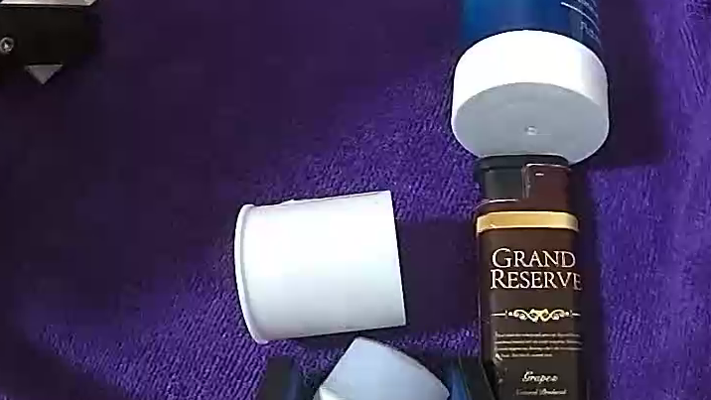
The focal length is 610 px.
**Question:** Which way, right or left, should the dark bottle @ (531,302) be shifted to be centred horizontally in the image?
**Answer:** left

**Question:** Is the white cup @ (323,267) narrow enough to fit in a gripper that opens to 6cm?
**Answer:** yes

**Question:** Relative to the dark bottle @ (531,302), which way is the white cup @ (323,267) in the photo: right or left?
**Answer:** left

